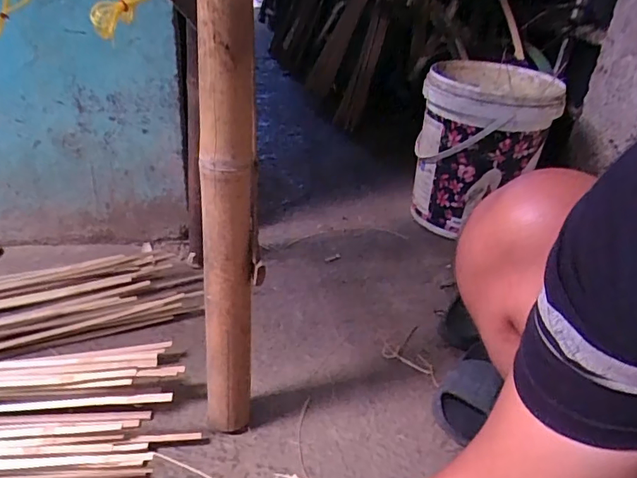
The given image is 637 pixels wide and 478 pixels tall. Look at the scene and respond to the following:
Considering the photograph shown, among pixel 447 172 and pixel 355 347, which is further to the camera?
pixel 447 172

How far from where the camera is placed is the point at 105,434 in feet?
2.154

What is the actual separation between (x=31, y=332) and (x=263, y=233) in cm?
54.1

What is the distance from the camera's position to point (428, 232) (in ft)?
4.230

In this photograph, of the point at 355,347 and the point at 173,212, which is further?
the point at 173,212

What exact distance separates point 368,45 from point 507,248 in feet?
6.426

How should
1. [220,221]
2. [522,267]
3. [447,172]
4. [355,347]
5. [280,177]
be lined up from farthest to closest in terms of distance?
[280,177] > [447,172] > [355,347] > [220,221] > [522,267]

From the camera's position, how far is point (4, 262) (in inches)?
39.19

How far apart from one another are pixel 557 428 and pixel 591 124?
1.201m

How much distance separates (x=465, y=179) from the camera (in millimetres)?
1152

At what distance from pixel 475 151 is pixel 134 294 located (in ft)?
2.554

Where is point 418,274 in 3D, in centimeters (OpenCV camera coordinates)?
(22.6, 8.1, 111.5)

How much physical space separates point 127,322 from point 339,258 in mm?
468

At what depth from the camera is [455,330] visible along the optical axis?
920 millimetres

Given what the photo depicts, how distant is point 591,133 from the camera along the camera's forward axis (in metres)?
1.274

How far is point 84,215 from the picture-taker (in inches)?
41.04

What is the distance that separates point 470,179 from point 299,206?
0.456 metres

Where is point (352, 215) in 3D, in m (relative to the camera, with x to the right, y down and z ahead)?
(0.091, -0.061, 1.294)

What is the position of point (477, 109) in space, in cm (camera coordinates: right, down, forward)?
(34.4, -28.0, 106.3)

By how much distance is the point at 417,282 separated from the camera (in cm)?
109.4

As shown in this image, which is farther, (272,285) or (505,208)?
(272,285)

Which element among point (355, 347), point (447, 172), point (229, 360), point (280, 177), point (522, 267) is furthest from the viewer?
point (280, 177)

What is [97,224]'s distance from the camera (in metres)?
1.059
